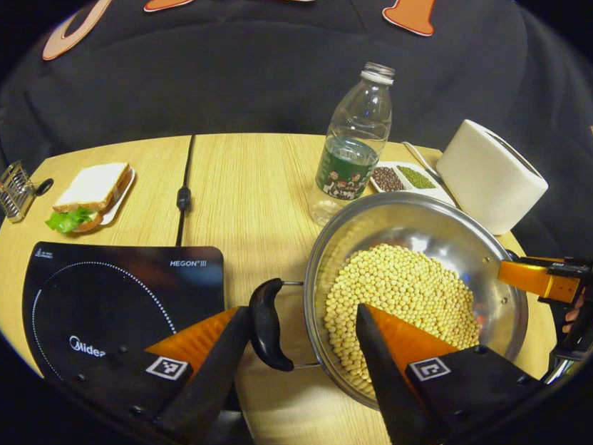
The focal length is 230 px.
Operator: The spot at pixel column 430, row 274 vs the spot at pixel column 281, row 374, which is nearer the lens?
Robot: The spot at pixel column 281, row 374
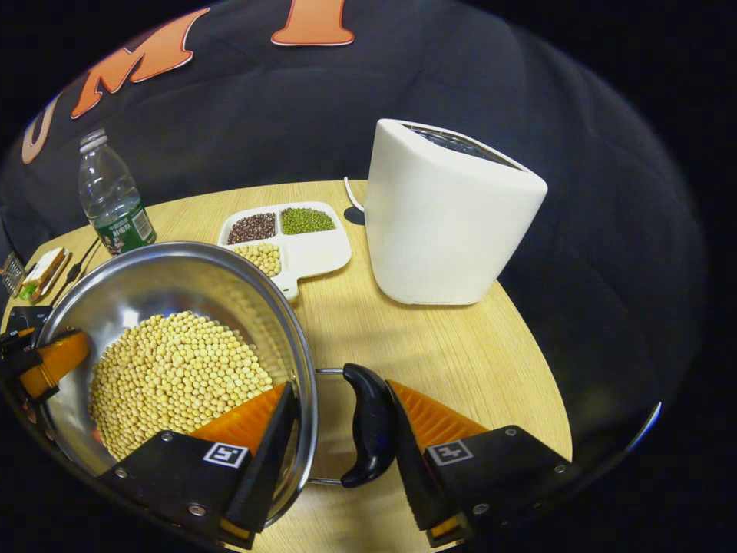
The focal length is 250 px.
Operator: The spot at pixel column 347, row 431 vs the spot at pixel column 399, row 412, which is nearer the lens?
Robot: The spot at pixel column 399, row 412
